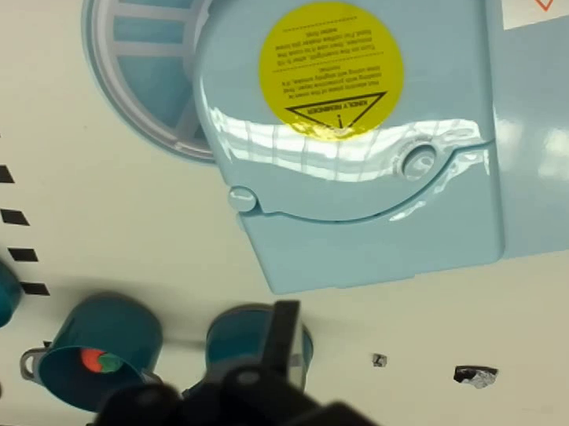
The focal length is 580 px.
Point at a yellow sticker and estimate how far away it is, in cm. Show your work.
Pixel: (330, 59)
Opposite edges: (259, 71), (403, 71)
Apparent size = 403 - 259 = 144 px
Real size ≈ 6.4 cm
Depth = focal length · real size / apparent size = 580 · 6.4 / 144 = 25.8 cm
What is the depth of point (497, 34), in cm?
24.8
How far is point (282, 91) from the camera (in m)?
0.26
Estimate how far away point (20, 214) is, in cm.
57.5
